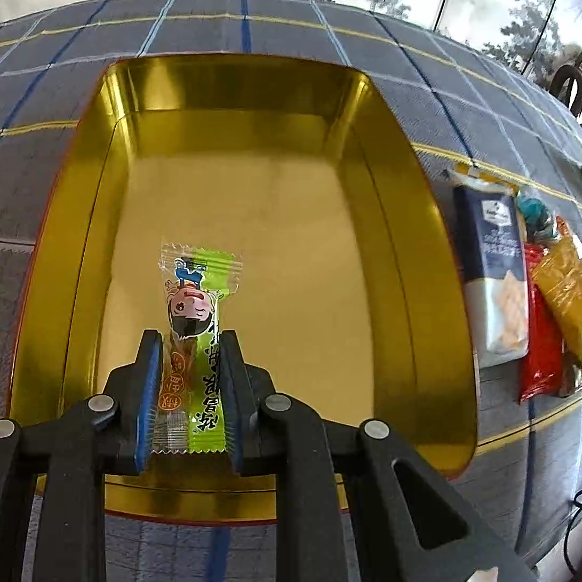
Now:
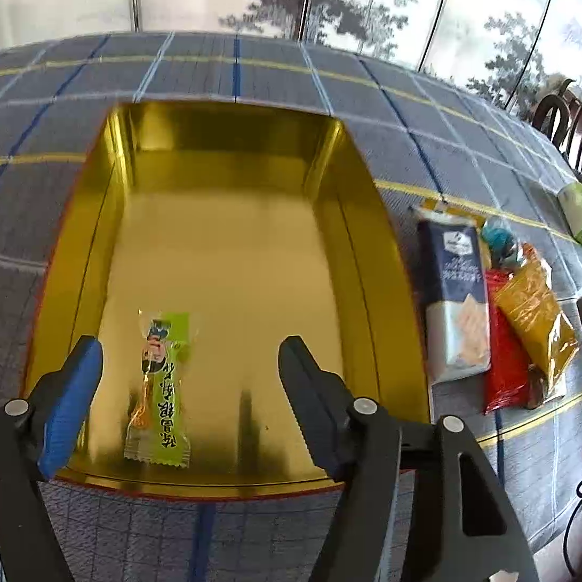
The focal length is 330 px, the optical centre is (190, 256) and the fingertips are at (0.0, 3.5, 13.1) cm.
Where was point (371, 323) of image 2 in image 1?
[406, 298]
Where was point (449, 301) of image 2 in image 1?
[489, 278]
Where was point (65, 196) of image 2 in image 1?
[58, 164]
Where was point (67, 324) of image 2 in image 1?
[65, 307]
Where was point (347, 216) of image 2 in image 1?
[376, 179]
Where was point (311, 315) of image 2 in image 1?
[337, 288]
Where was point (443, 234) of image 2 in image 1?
[481, 202]
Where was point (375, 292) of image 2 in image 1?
[411, 264]
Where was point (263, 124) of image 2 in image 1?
[277, 78]
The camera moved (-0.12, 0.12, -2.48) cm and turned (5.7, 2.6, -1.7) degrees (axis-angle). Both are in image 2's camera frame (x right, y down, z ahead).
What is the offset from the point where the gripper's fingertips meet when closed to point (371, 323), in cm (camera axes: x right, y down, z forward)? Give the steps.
Match in image 1: (406, 298)
Lens distortion: too large to triangulate
Estimated depth ≈ 17.2 cm
Right of the camera ≈ 10.7 cm
Down from the camera ≈ 3.9 cm
Offset = (right, down, depth) − fingertips = (10.7, 3.9, 17.2) − (0.0, 3.5, 13.1) = (10.7, 0.4, 4.1) cm
Between the fingers? no
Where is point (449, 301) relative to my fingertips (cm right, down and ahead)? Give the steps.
Match in image 1: (489, 278)
Lens distortion: too large to triangulate
Estimated depth ≈ 15.6 cm
Right of the camera ≈ 16.0 cm
Down from the camera ≈ 2.8 cm
Offset = (right, down, depth) − fingertips = (16.0, 2.8, 15.6) − (0.0, 3.5, 13.1) = (16.0, -0.7, 2.5) cm
Between the fingers? no
